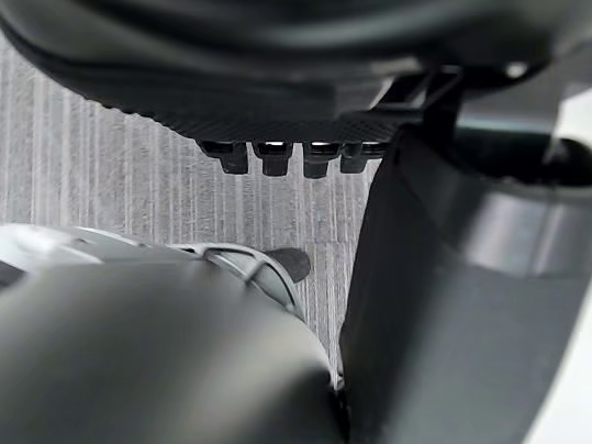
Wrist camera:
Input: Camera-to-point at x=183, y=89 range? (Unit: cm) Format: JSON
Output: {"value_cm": 5.1}
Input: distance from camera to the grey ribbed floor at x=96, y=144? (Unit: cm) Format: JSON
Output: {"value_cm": 59.8}
